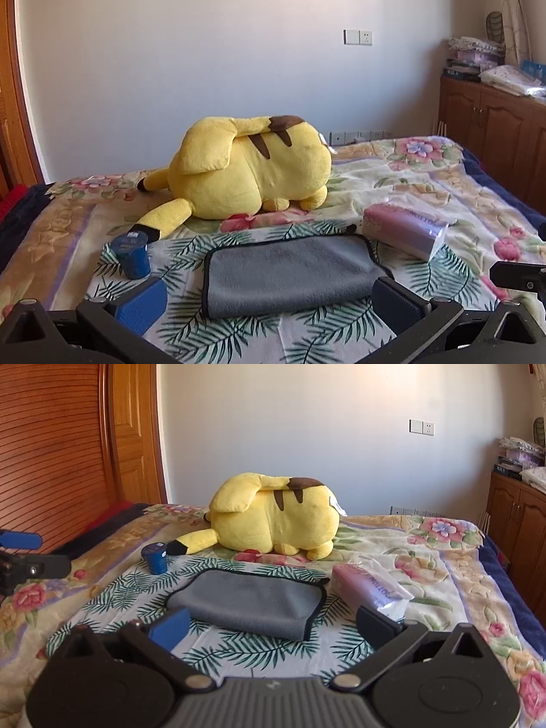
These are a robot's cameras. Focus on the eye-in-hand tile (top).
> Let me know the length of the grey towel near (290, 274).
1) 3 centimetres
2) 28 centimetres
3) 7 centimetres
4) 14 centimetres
2)
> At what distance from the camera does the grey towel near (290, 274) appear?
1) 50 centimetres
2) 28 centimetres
1)
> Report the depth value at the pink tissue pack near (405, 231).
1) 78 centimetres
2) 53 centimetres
2)
